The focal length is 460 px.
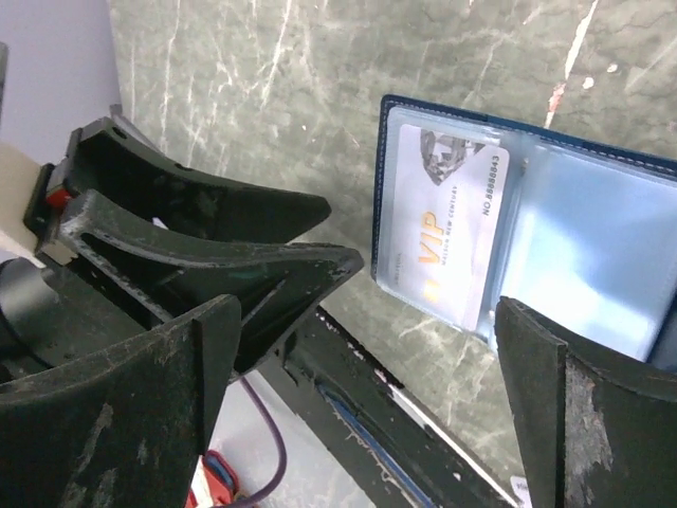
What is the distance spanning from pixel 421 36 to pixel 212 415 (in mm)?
172

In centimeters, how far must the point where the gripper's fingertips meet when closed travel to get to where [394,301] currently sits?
11.9

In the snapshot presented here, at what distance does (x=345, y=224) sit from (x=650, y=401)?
0.229 meters

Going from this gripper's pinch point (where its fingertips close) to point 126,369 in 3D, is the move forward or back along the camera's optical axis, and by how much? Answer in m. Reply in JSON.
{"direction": "back", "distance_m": 0.059}

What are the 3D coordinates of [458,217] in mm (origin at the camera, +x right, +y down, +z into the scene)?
(52, -16, 195)

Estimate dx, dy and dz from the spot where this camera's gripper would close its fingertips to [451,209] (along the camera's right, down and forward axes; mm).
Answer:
(40, -38, 47)

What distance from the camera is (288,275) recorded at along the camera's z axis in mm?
210

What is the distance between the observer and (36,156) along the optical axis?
1.835ft

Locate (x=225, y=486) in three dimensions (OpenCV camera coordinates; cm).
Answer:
(-14.5, 30.2, 61.4)

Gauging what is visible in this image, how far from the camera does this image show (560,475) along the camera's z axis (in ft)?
0.297

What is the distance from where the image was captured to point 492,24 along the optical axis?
0.563ft

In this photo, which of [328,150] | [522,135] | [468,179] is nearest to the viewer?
[522,135]

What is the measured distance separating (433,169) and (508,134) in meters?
0.039

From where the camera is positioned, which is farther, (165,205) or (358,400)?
(358,400)

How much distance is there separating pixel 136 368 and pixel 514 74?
0.160 meters

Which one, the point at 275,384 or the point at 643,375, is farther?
the point at 275,384

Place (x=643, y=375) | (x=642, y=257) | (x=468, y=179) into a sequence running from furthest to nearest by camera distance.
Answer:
(x=468, y=179) > (x=642, y=257) > (x=643, y=375)

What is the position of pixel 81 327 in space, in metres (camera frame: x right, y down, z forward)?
(-0.104, 0.030, 0.197)

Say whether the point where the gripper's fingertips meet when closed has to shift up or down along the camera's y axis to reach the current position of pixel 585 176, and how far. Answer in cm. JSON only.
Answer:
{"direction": "up", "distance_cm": 4.4}

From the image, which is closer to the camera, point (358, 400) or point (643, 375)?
point (643, 375)

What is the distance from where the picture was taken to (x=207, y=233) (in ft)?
0.827

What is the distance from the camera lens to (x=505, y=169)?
0.171m

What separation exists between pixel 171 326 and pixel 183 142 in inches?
14.31

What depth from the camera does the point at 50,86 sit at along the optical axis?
0.531 meters

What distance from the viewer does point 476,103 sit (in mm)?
187

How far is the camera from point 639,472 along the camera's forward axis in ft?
0.201

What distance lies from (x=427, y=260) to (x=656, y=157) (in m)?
0.105
